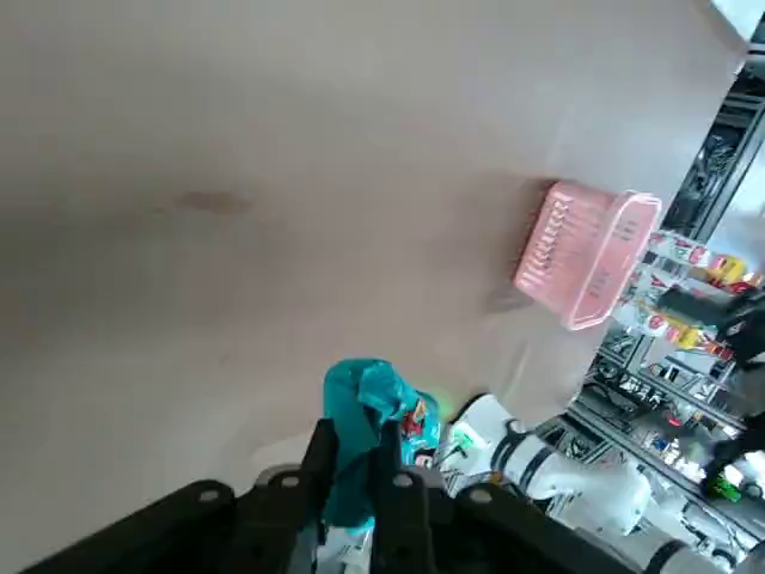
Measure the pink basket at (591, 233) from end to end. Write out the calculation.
Real size ≈ 23.5 cm
Edges: (559, 313), (607, 192)
Size in the image = √((607 − 559)² + (313 − 192)²) = 130 px
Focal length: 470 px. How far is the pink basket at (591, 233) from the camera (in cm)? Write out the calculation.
Distance = focal length × real size / size in the image = 470 × 23.5 / 130 = 85.0 cm
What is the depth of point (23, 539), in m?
0.52
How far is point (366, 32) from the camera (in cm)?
50.1
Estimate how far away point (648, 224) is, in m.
0.90
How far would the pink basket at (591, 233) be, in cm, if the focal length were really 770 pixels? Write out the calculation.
Distance = focal length × real size / size in the image = 770 × 23.5 / 130 = 139.2 cm
